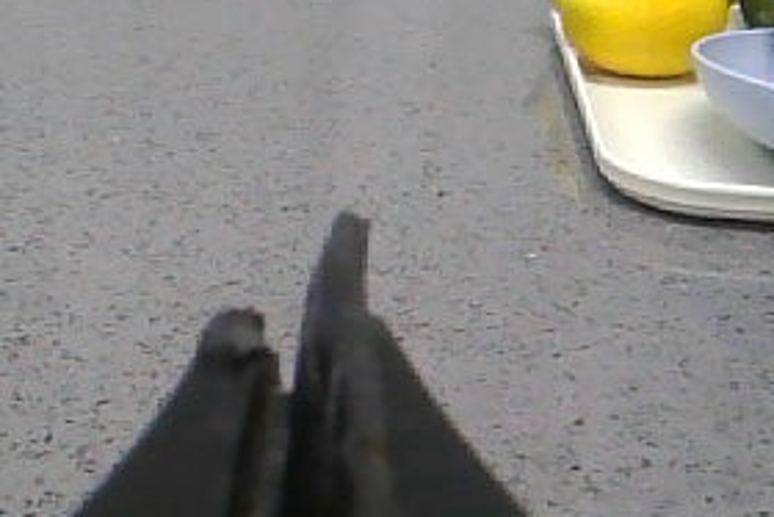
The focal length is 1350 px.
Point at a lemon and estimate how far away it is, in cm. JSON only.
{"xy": [637, 9], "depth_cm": 57.3}
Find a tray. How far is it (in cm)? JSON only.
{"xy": [670, 150], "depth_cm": 51.2}
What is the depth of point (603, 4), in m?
0.58
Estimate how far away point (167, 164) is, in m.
0.48
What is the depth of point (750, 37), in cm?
55.0
